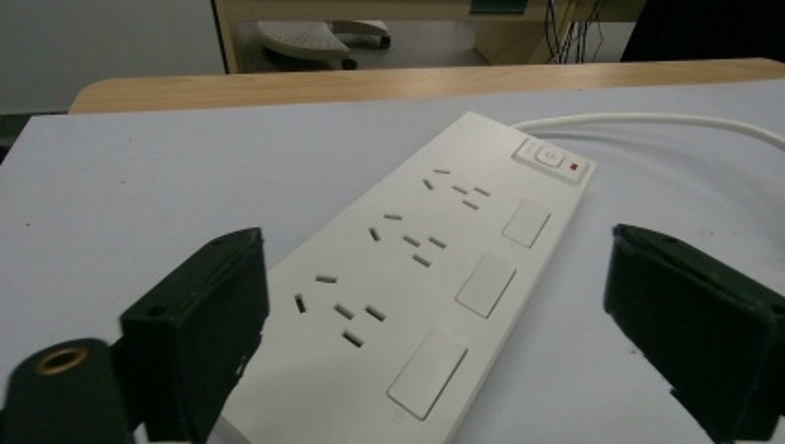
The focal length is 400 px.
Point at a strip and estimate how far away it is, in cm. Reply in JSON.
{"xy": [434, 269], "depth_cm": 16.1}
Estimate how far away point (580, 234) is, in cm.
22.1
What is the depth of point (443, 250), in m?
0.168
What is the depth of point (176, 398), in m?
0.062
